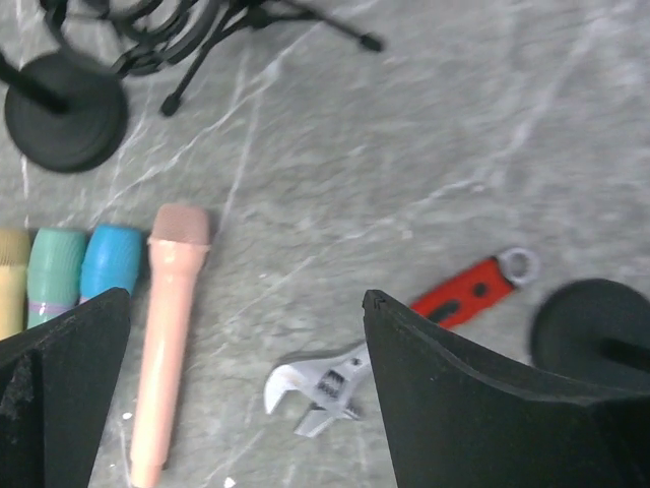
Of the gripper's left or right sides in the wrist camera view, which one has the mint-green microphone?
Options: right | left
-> left
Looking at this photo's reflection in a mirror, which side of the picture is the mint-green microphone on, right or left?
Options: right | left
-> right
